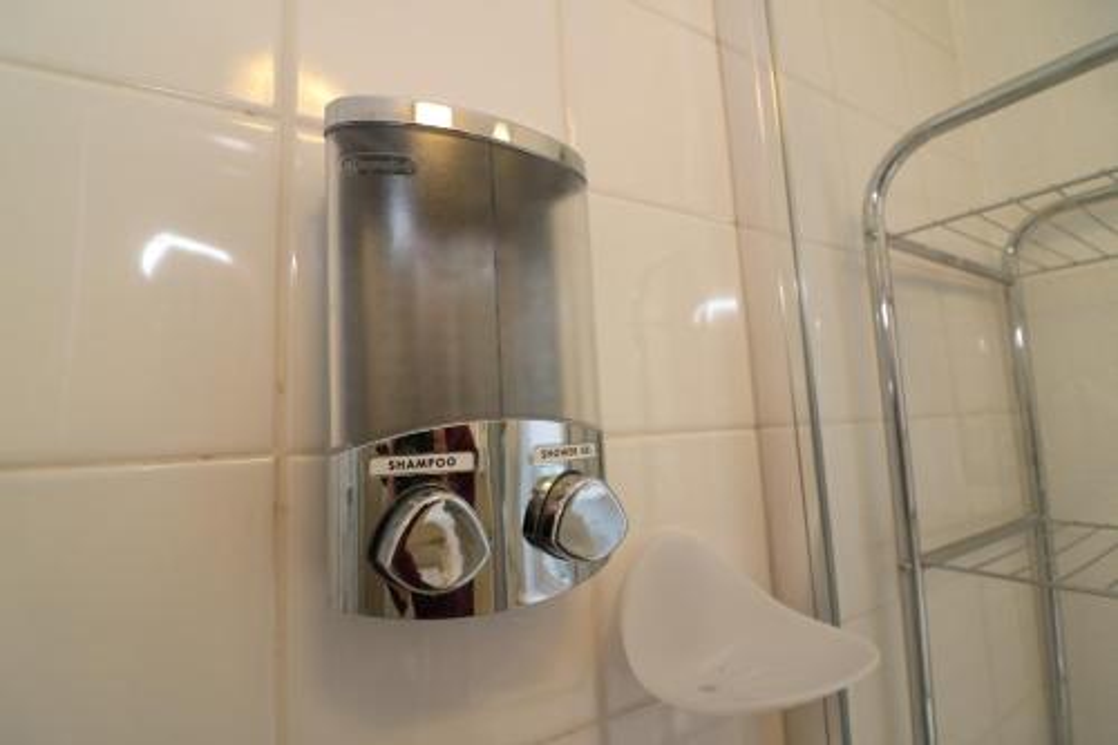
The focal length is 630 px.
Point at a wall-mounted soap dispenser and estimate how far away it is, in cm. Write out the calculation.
Location: (461, 363)
Edges: (434, 104), (475, 614)
Apparent span = √((475 − 434)² + (614 − 104)²) = 512 px
Actual span ≈ 19.4 cm
Distance from the camera = focal length × actual span / apparent span = 630 × 19.4 / 512 = 23.9 cm
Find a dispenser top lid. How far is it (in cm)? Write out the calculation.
Location: (452, 124)
Edges: (332, 101), (580, 157)
Apparent span = √((580 − 332)² + (157 − 101)²) = 254 px
Actual span ≈ 9.8 cm
Distance from the camera = focal length × actual span / apparent span = 630 × 9.8 / 254 = 24.3 cm
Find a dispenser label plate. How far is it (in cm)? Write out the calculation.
Location: (423, 464)
Edges: (370, 466), (475, 461)
Apparent span = √((475 − 370)² + (466 − 461)²) = 105 px
Actual span ≈ 3.8 cm
Distance from the camera = focal length × actual span / apparent span = 630 × 3.8 / 105 = 22.8 cm
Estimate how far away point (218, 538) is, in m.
0.232
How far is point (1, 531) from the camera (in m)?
0.203
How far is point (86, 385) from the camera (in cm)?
21.9
